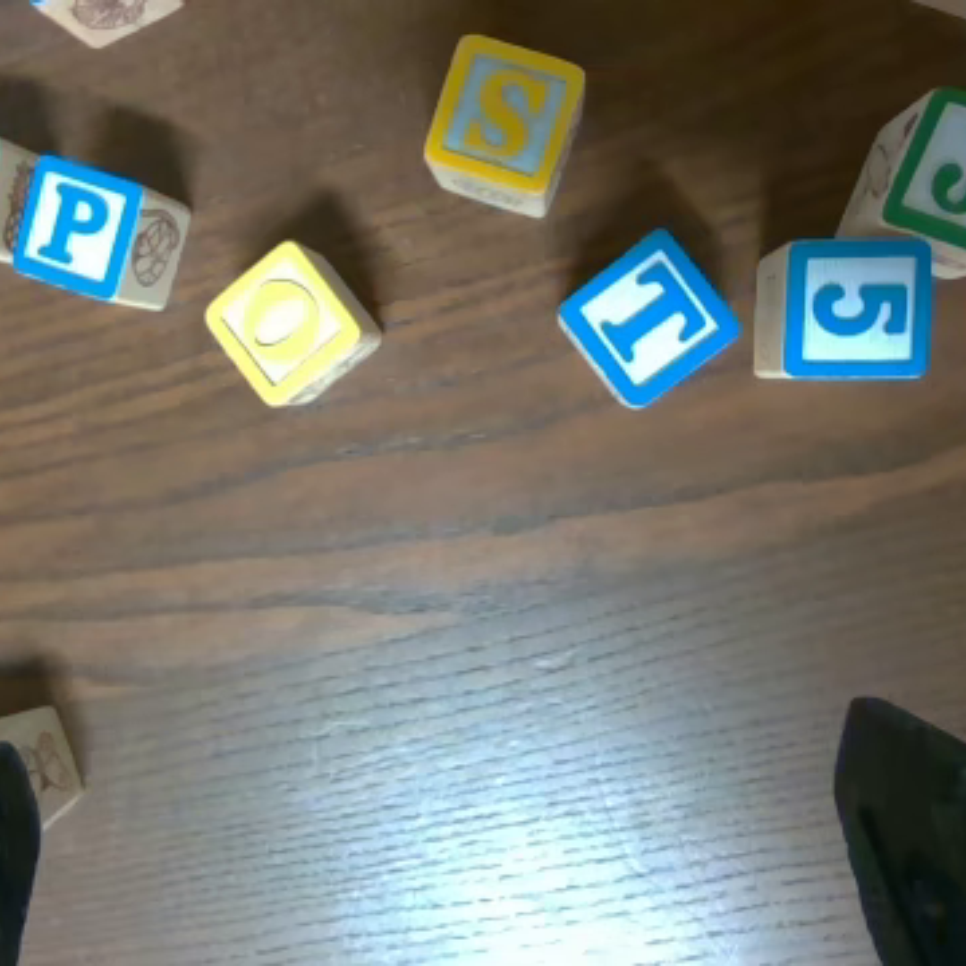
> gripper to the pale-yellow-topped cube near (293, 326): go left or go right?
Easy: left.
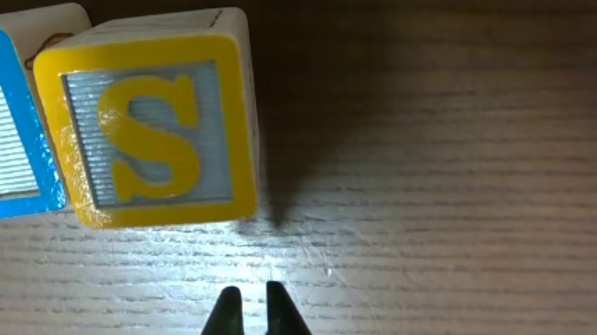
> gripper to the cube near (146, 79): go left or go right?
Easy: left.
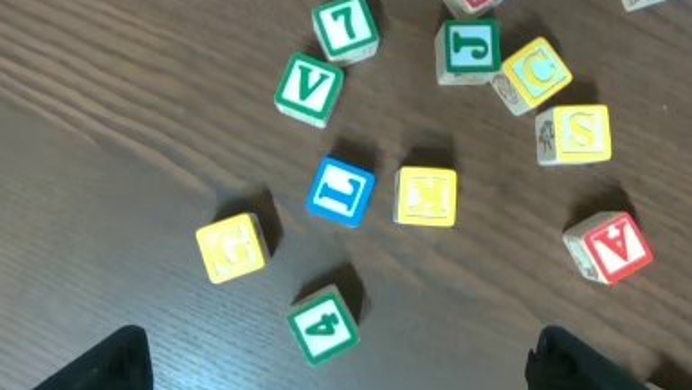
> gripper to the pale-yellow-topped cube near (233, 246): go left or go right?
Easy: left.
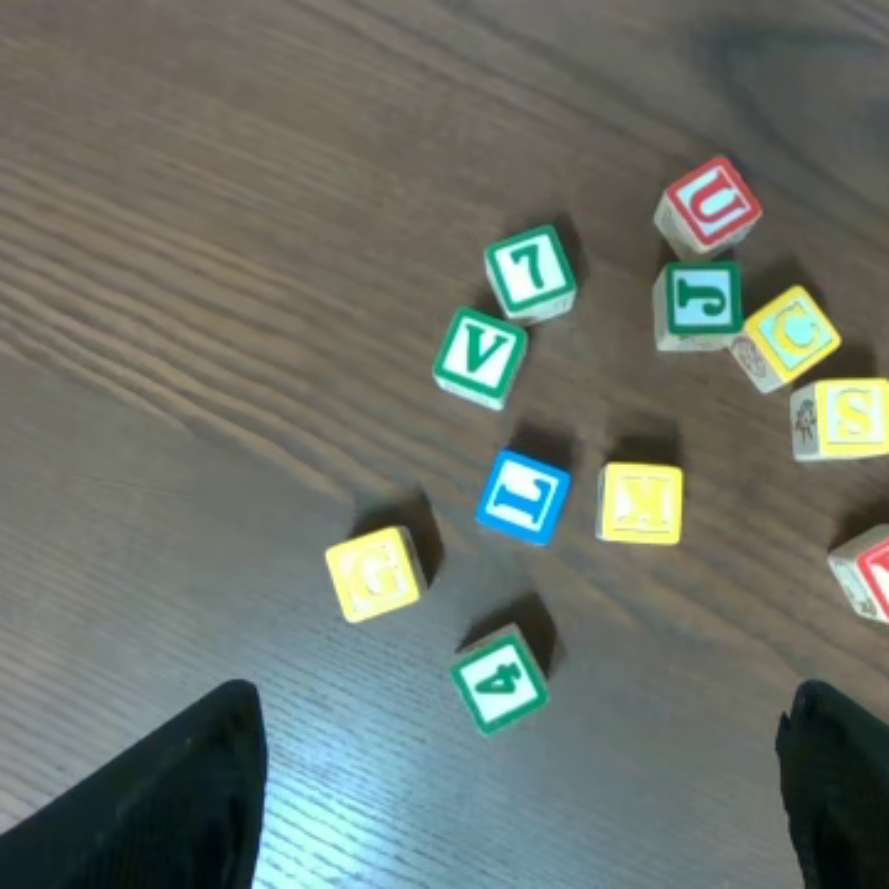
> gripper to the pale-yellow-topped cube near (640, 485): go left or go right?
Easy: right.
